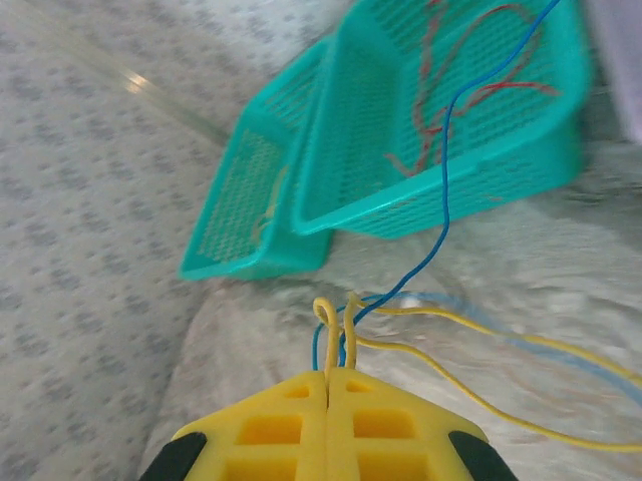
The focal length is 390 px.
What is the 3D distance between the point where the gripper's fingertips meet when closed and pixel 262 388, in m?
0.432

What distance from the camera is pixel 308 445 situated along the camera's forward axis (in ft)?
0.198

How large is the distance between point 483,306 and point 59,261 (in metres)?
0.700

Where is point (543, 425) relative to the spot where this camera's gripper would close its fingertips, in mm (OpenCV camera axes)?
(139, 82, 152)

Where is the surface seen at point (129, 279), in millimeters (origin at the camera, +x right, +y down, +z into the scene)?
(-372, 74, 754)

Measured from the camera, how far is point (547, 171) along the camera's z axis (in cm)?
27.2

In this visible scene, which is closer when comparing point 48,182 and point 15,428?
point 15,428

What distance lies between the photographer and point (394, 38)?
0.525 metres

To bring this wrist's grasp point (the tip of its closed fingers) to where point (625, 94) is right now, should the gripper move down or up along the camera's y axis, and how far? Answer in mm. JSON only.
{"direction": "up", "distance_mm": 115}

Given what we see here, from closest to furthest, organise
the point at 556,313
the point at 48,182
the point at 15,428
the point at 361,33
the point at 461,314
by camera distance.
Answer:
the point at 556,313, the point at 461,314, the point at 361,33, the point at 15,428, the point at 48,182

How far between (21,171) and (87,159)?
10.6cm

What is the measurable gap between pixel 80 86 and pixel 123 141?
123 millimetres

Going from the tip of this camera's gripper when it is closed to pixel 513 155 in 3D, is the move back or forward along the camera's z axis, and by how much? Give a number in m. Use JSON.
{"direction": "forward", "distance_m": 0.159}

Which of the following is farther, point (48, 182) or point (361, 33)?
point (48, 182)

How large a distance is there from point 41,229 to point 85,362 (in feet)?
0.803

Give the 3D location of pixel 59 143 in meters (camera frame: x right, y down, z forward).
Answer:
(-0.482, -0.179, 0.712)

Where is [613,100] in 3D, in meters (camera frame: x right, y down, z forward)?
(0.225, -0.109, 0.300)

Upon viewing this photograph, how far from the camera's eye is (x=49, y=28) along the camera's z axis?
2.344ft

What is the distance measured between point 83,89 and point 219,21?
32.3cm

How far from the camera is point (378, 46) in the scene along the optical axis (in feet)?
1.729

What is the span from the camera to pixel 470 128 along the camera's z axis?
397 mm

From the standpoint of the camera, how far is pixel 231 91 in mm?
778

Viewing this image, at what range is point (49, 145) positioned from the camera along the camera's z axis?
70.1 centimetres

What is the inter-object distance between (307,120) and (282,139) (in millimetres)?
272

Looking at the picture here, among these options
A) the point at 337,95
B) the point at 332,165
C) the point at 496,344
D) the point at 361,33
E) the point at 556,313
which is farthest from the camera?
the point at 361,33

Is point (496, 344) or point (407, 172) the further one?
point (407, 172)

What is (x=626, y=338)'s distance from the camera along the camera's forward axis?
0.233 m
